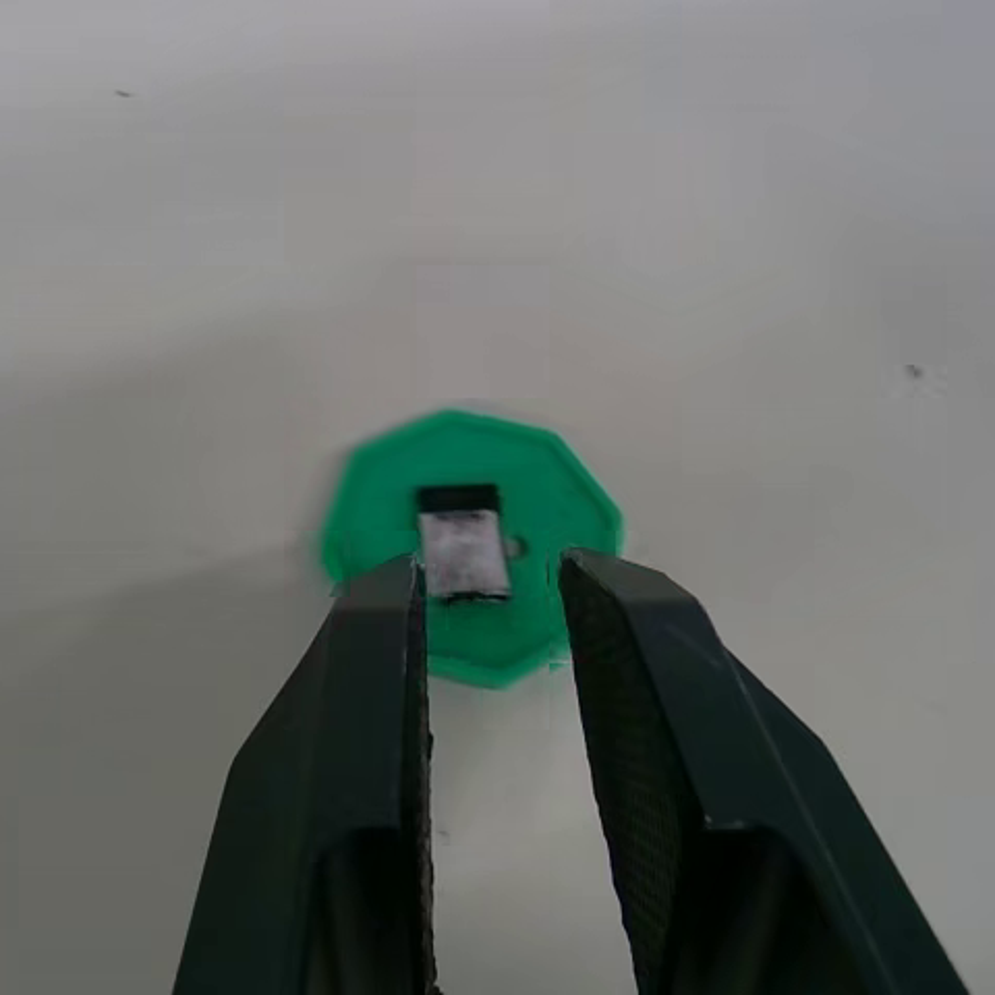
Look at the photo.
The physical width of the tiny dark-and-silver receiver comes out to 1.3 cm.
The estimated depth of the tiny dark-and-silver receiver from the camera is 12.7 cm.
